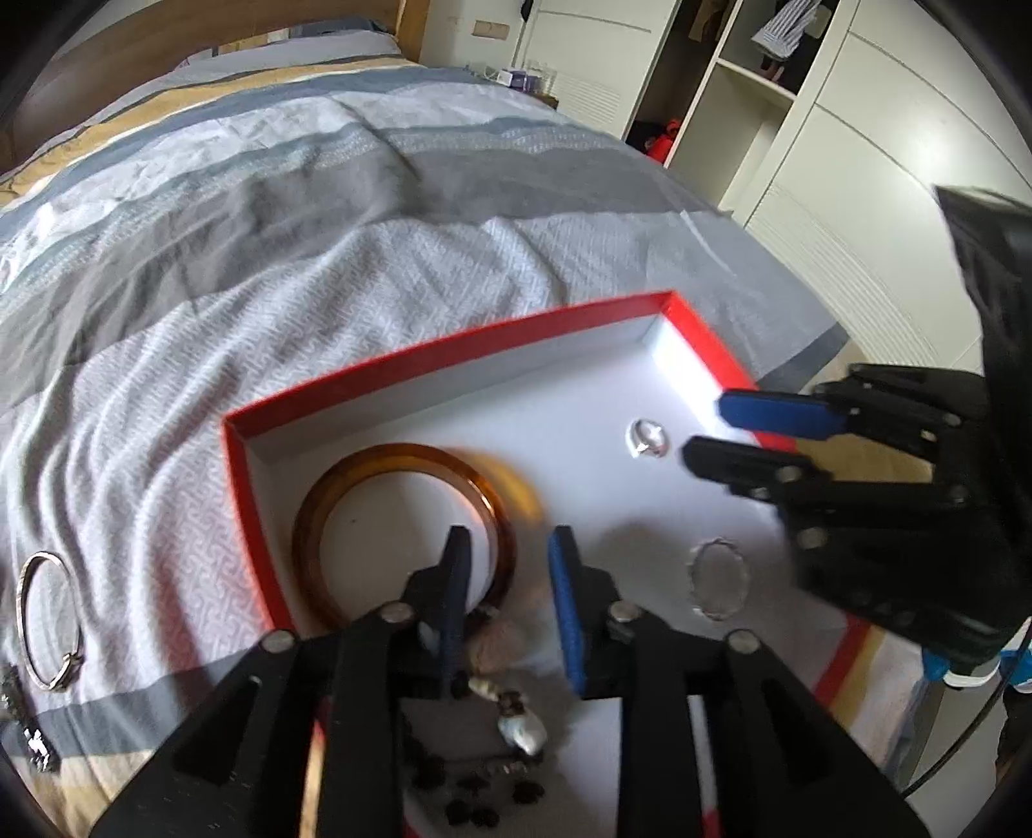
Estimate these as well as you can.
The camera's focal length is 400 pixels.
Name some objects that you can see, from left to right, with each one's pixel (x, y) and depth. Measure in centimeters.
brown bangle: [317, 506]; 12.2 cm
red and white box: [580, 417]; 17.6 cm
silver ring: [644, 436]; 17.8 cm
silver ring: [736, 599]; 14.8 cm

